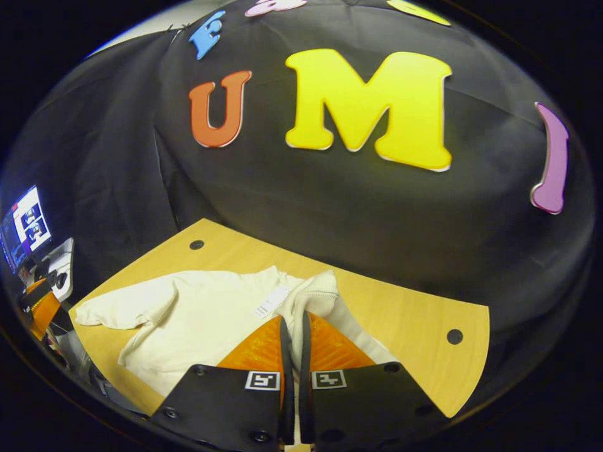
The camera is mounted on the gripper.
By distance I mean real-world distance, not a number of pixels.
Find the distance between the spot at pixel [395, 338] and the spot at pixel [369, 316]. About 0.087 m.
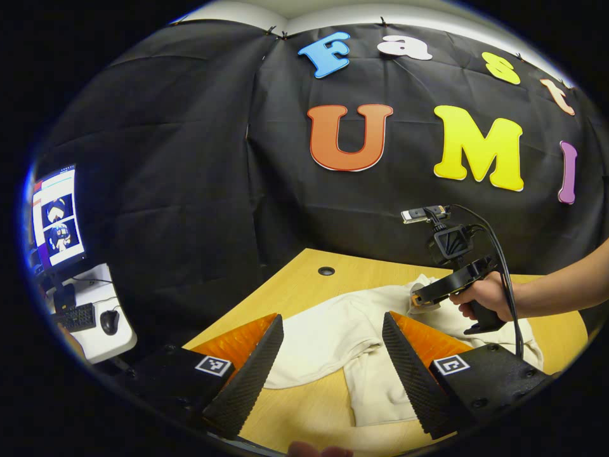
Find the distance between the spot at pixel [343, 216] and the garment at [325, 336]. About 0.468 m.
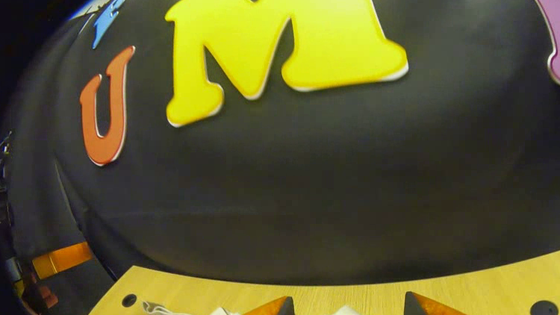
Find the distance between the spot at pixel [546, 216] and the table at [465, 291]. About 0.205 m.
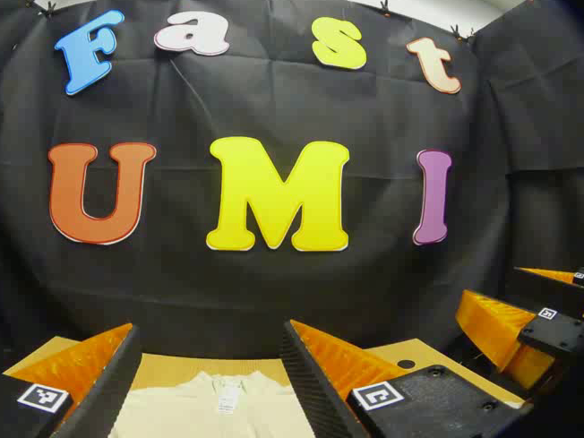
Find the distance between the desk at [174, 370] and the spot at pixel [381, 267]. About 0.580 m.
